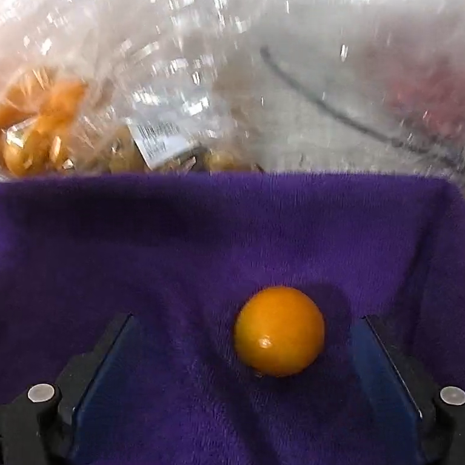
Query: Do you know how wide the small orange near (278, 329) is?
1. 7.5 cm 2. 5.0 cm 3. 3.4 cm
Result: 3
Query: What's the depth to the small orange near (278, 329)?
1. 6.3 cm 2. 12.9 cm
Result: 2
